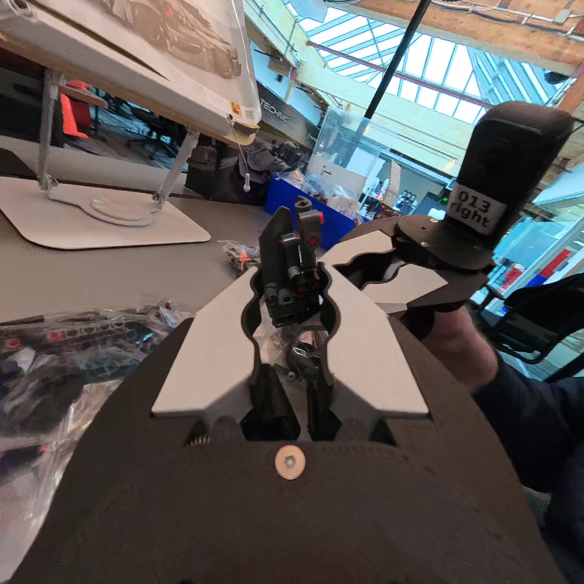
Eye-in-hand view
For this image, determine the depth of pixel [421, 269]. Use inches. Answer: Approximately 6.6in.
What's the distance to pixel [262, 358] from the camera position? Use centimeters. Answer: Approximately 24.6cm.
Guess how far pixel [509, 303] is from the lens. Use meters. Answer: Approximately 1.716m.
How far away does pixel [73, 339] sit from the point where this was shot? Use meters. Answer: Approximately 0.147m.
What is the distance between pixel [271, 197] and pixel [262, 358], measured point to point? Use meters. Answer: Approximately 0.573m.
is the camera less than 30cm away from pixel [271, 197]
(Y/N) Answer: N.
